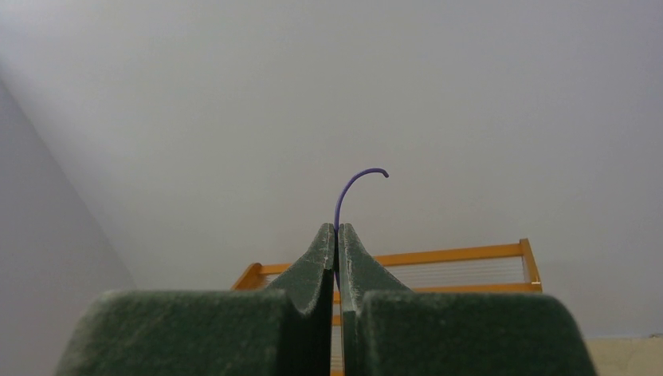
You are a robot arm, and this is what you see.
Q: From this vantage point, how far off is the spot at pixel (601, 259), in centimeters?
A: About 57.1 centimeters
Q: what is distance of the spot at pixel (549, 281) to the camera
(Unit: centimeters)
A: About 61.2 centimeters
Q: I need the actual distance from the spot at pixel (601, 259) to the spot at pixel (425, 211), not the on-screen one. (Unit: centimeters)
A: About 30.7 centimeters
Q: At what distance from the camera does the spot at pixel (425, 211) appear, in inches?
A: About 24.1 inches
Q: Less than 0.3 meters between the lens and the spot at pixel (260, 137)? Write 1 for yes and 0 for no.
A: 0
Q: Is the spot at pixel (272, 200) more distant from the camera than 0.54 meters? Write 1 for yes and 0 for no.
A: 1
